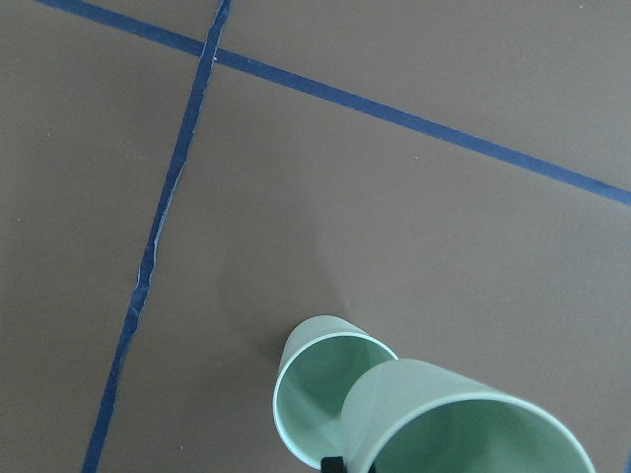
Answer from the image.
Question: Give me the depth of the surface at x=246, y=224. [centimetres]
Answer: 30.9 cm

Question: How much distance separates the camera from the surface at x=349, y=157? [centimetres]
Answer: 31.3 cm

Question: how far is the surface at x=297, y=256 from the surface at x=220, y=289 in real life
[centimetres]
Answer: 5.6 cm

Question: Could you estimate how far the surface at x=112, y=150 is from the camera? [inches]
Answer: 11.7 in

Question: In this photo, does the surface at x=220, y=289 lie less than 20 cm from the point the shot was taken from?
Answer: No

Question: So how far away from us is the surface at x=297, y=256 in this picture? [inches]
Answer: 12.4 in

